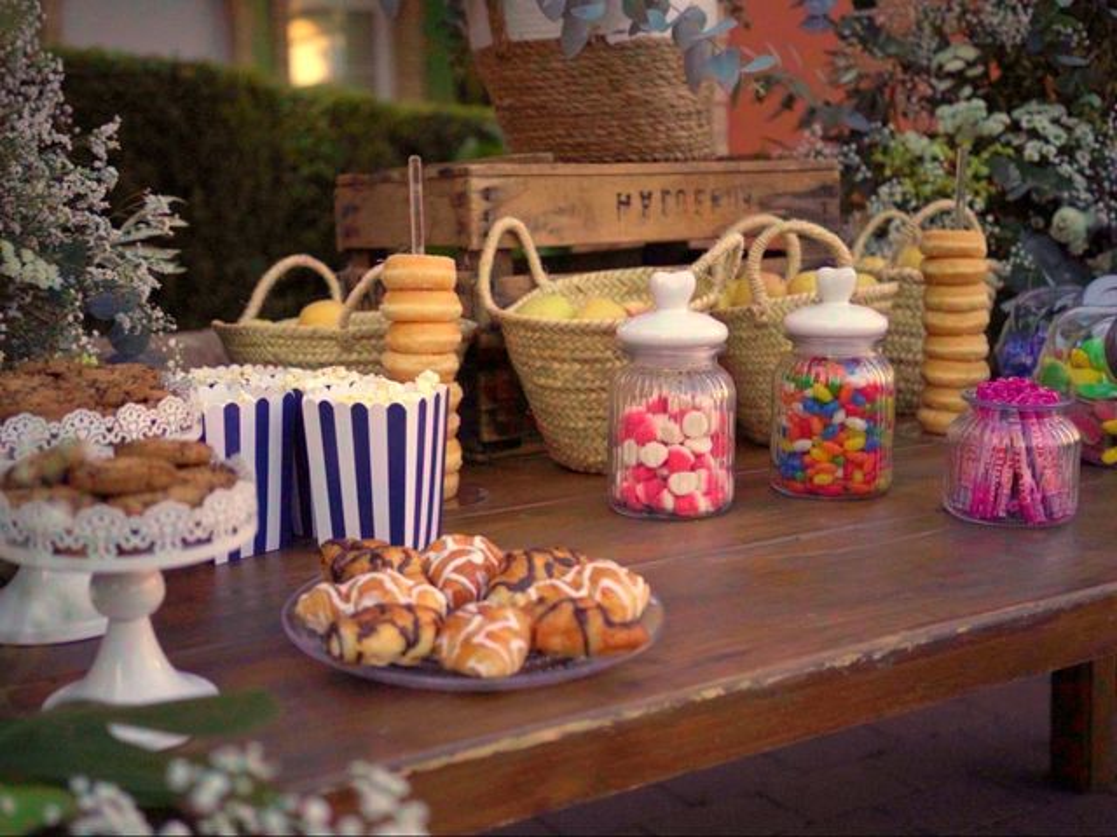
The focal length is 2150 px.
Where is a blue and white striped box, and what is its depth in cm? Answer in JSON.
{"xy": [266, 459], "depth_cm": 181.7}
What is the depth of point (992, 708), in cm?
281.7
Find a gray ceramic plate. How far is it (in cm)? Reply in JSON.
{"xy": [454, 680], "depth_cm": 147.6}
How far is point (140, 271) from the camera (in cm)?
187.7
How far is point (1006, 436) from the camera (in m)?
1.87
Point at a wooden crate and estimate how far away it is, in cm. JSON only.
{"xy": [566, 222], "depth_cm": 223.2}
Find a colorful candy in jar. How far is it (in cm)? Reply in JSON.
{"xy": [833, 398], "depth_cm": 194.5}
